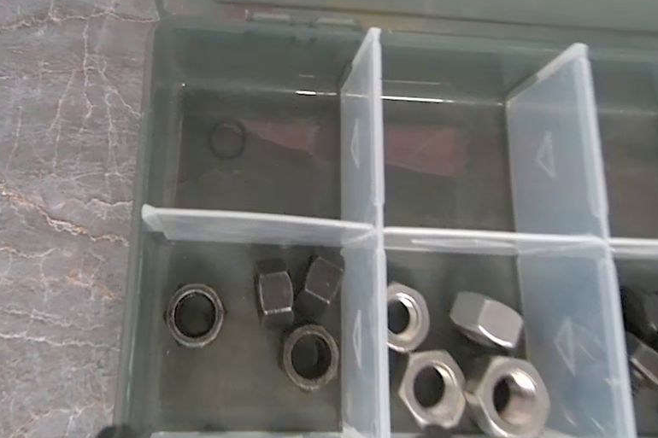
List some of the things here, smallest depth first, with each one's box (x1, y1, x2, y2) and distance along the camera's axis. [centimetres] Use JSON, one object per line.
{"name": "dark metal nut", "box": [255, 259, 294, 329], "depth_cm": 20.2}
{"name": "dark metal nut", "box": [295, 254, 344, 322], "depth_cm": 20.6}
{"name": "dark metal nut", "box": [163, 283, 225, 348], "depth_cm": 21.5}
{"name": "dark metal nut", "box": [280, 324, 339, 391], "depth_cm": 21.6}

